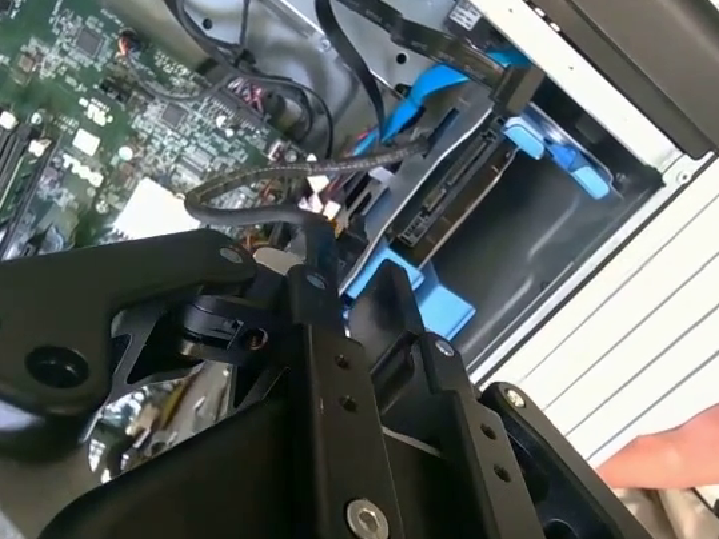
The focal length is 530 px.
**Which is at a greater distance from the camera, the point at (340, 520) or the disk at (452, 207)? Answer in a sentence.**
It's the disk at (452, 207).

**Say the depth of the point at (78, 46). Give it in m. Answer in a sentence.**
It's 0.297 m away.

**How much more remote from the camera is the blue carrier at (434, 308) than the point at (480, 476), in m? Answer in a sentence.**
My estimate is 0.149 m.

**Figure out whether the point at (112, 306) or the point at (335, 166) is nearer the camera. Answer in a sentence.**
The point at (112, 306) is closer to the camera.

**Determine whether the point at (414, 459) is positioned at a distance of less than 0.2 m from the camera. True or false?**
True

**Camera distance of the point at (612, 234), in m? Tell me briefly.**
Around 0.211 m.

